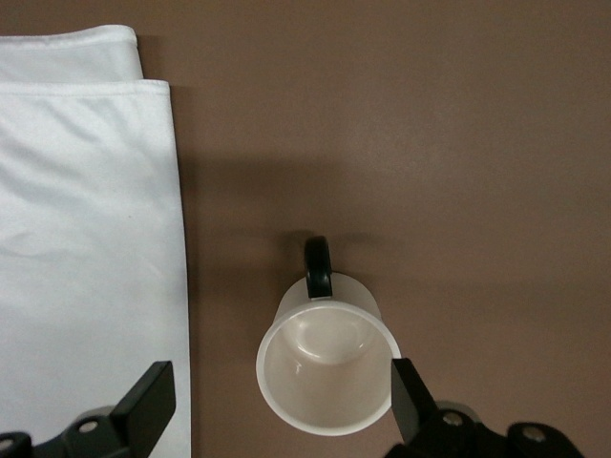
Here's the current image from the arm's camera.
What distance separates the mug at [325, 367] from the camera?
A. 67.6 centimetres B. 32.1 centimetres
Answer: B
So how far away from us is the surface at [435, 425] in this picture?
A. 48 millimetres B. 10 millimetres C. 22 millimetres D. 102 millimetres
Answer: D
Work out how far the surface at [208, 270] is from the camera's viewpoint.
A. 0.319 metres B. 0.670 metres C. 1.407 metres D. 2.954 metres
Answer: A
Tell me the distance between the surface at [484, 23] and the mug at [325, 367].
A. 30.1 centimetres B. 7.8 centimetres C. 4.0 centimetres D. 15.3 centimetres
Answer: A
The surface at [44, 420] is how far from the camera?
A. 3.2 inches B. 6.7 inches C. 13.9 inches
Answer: C
